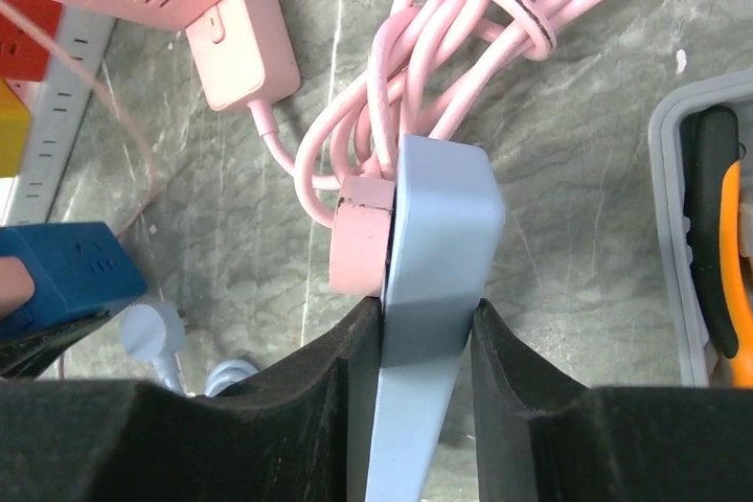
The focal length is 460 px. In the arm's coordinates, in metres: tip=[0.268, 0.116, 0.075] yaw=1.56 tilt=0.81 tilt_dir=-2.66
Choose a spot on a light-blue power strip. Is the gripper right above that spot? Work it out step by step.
Light-blue power strip: at (438, 230)
Spot straight below the gripper: (499, 266)
Offset right in the image ≈ 0.017 m (measured in the arm's xy plane; from this camera angle, the point appears left of the landing spot)
Offset up in the image ≈ 0.029 m
Image right, in the arm's axes = (cos(yaw), sin(yaw)) = (cos(1.56), sin(1.56)) = (0.011, 1.000)
Image up, in the arm's axes = (-sin(yaw), cos(yaw)) = (-1.000, 0.011)
Move = offset right * image right + offset up * image up = 0.017 * (0.011, 1.000) + 0.029 * (-1.000, 0.011) = (-0.029, 0.017) m
Goal = tip + move = (0.268, 0.116) + (-0.029, 0.017) = (0.239, 0.133) m
Distance to move = sqrt((-0.029)^2 + 0.017^2) = 0.034 m
Lined up (within 0.02 m)? 0.034 >= 0.02, so no
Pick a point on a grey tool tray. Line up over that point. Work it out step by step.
Grey tool tray: at (674, 209)
Spot straight below the gripper: (499, 266)
Offset right in the image ≈ 0.071 m
Offset up in the image ≈ 0.031 m
Image right, in the arm's axes = (cos(yaw), sin(yaw)) = (cos(1.56), sin(1.56)) = (0.011, 1.000)
Image up, in the arm's axes = (-sin(yaw), cos(yaw)) = (-1.000, 0.011)
Move = offset right * image right + offset up * image up = 0.071 * (0.011, 1.000) + 0.031 * (-1.000, 0.011) = (-0.030, 0.071) m
Goal = tip + move = (0.268, 0.116) + (-0.030, 0.071) = (0.238, 0.187) m
Distance to move = sqrt((-0.030)^2 + 0.071^2) = 0.077 m
Lined up to begin with (within 0.02 m)? 0.077 >= 0.02, so no
